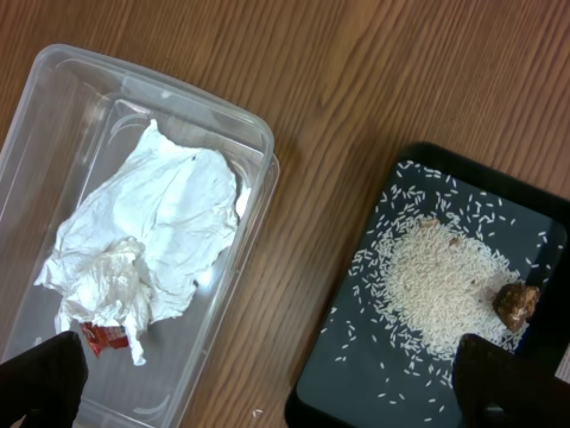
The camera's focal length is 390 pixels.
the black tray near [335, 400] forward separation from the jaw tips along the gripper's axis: 18.6 cm
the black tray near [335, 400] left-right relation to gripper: right
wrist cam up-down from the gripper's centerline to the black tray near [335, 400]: down 24.1 cm
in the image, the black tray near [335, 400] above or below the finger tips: below
